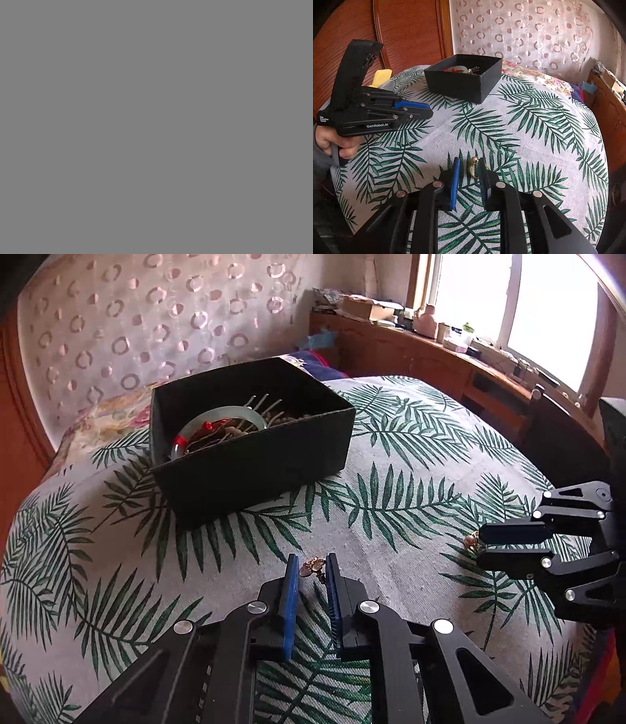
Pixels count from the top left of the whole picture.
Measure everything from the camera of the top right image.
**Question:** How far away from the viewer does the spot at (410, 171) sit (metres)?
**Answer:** Approximately 0.132 metres.

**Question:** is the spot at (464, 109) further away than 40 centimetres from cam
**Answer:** No

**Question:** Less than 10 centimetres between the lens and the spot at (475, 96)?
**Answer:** No

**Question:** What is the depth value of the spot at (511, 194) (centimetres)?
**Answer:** Close to 6.5 centimetres.

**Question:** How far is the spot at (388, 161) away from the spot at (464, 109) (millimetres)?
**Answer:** Roughly 148 millimetres.

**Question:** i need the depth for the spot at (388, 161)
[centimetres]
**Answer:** 14.1 centimetres from the camera.

